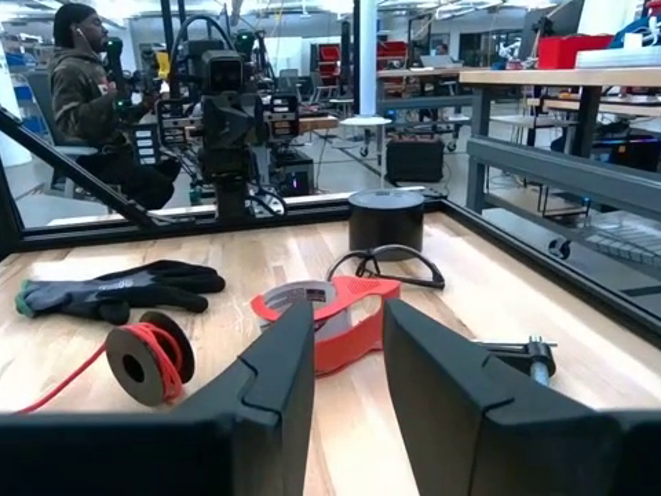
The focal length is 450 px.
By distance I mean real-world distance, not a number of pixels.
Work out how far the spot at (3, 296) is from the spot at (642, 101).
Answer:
approximately 3506 mm
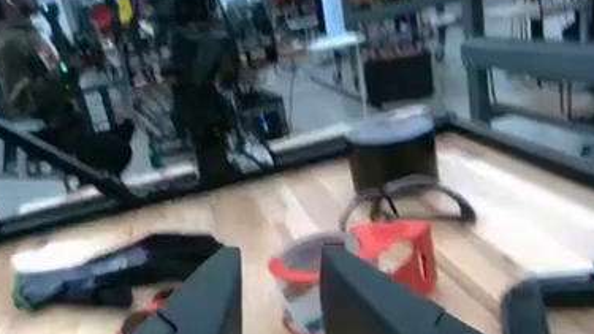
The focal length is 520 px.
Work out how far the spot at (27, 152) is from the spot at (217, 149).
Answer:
approximately 274 mm
